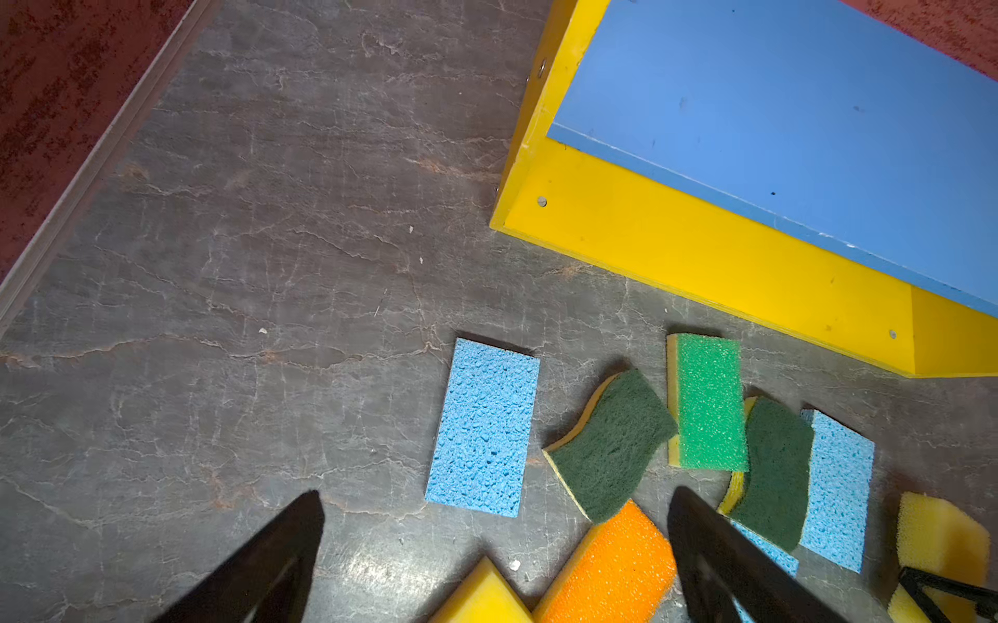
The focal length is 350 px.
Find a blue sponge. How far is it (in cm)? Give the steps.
Location: (480, 455)
Edge pixels: (441, 419), (529, 436)
Size in pixels = √((529 - 441)² + (436 - 419)²) = 90 px
Physical size ≈ 7.4 cm
Depth = focal length × physical size / size in pixels = 350 × 7.4 / 90 = 28.8 cm
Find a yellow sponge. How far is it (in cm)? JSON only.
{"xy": [483, 600], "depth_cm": 24.9}
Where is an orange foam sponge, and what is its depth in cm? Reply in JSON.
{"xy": [615, 580], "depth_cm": 27.8}
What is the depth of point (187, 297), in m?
0.277
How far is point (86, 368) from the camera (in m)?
0.255
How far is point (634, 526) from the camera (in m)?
0.290
